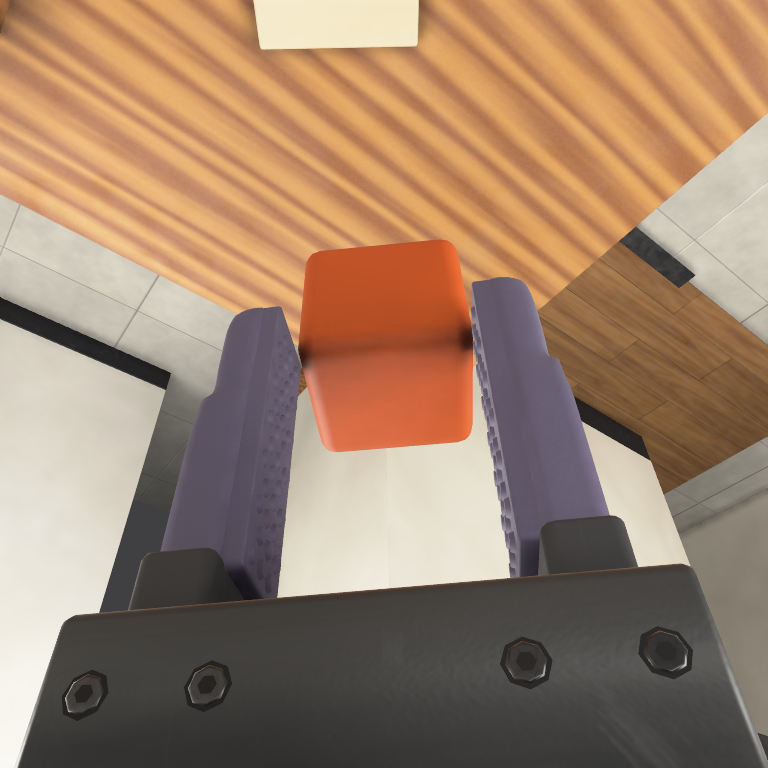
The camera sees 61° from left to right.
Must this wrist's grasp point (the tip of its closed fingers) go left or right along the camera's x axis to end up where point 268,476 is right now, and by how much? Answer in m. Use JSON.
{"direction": "left", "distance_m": 0.018}

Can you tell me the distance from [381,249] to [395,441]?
0.145ft

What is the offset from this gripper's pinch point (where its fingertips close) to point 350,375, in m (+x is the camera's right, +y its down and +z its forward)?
(-0.006, 0.010, 0.005)

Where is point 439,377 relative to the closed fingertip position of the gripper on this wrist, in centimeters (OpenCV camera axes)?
(1.2, 1.0, 0.7)

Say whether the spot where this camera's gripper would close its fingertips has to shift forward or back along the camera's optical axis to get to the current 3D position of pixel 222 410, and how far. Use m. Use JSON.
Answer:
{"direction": "back", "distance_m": 0.023}

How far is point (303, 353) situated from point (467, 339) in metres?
0.033

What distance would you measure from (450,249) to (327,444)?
0.053 m

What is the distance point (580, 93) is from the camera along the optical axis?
0.445m

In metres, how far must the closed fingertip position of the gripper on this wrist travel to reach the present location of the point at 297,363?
0.019

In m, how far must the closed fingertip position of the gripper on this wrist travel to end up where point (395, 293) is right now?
0.012

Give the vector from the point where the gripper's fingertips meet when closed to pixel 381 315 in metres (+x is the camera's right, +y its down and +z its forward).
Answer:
(0.000, -0.002, 0.004)

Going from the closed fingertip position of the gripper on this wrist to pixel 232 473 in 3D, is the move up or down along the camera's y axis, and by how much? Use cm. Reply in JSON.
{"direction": "down", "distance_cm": 2.5}

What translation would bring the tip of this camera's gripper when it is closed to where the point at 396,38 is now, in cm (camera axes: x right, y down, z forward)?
(0.8, -20.5, 28.1)

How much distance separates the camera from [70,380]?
200.4 centimetres

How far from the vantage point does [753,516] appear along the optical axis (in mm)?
2809

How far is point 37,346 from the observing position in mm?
2002

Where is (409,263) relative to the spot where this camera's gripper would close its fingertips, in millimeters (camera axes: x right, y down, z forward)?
(6, -15, 16)

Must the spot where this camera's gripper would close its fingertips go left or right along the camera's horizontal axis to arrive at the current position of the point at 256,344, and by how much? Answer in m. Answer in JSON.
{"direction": "left", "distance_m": 0.022}

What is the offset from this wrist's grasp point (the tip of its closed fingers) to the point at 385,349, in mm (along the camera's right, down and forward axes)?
(1, 5, 1)

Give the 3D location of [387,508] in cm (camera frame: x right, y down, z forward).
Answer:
(0.8, 27.0, 142.0)
